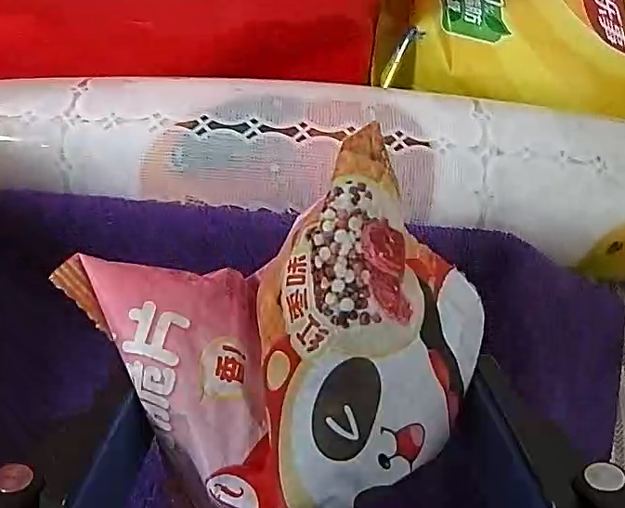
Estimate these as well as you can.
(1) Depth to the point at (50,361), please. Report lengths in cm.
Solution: It's about 15.7 cm away.
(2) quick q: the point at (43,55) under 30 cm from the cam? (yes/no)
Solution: yes
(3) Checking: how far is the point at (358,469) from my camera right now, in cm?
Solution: Looks like 8.6 cm.
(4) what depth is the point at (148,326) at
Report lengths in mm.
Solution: Roughly 102 mm.
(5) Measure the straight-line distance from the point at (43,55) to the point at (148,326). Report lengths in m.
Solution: My estimate is 0.136 m.
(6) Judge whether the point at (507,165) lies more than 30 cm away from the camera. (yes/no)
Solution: no
